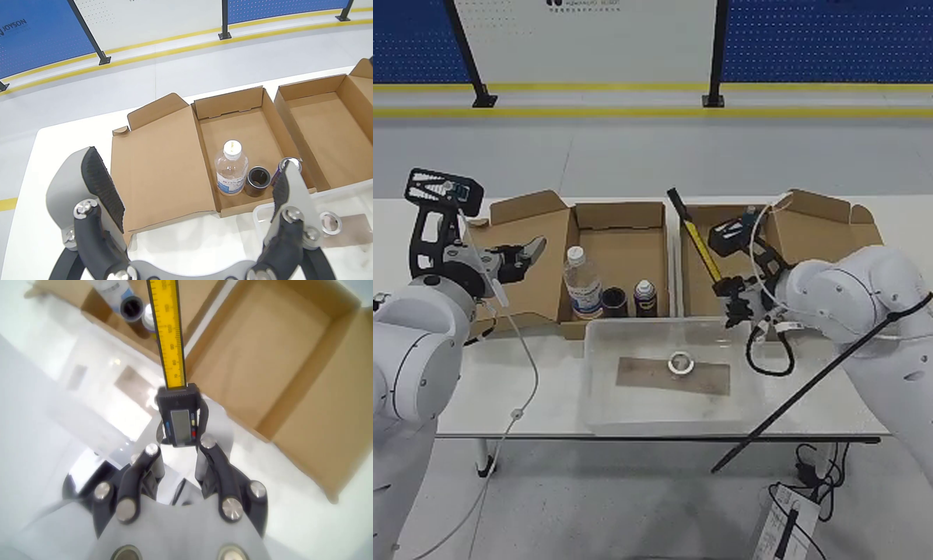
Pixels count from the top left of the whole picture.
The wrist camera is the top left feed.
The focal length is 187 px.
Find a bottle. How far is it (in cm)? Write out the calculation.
Position in the image: (230, 170)
Endpoints: (215, 168), (248, 165)
Size in pixels = sqrt((248 - 215)^2 + (168 - 165)^2) = 33 px
Actual size: about 6.3 cm
Distance = focal length * actual size / size in pixels = 187 * 6.3 / 33 = 35.7 cm
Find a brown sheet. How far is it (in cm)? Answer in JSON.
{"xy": [351, 230], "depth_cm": 39.3}
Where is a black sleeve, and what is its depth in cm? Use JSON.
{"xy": [257, 181], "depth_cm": 42.4}
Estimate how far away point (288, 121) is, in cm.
50.5
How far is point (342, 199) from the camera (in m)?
0.42
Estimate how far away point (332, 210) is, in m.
0.42
